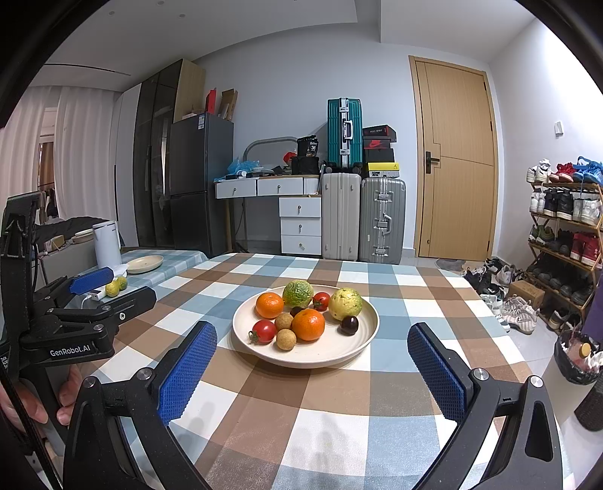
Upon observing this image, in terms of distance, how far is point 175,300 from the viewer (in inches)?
15.30

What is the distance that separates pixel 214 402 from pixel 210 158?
7.237 feet

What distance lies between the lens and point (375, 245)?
177.5cm

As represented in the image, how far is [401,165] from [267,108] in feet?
4.998

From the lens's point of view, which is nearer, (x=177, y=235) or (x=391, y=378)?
(x=391, y=378)

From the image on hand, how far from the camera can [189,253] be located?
104.0 centimetres

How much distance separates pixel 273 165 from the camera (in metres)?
2.201

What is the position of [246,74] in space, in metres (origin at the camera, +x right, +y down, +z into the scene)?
(-0.764, -2.165, 1.959)

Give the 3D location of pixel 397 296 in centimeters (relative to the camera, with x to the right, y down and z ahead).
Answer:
(16.1, 6.7, 41.5)

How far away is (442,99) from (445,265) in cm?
173.4

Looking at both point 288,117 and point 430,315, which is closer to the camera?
point 430,315

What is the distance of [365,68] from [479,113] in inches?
51.88

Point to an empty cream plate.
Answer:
(145,263)

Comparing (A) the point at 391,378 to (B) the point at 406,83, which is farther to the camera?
(B) the point at 406,83

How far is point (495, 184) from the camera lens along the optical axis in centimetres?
179.1

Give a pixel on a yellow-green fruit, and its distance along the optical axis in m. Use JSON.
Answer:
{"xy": [345, 303], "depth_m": 0.315}

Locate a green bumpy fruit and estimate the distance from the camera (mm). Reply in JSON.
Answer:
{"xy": [298, 293], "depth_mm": 352}

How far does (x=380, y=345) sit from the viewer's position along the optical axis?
11.13 inches

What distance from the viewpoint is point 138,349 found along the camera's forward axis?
23.9 cm

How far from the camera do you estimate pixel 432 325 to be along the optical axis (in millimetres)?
317
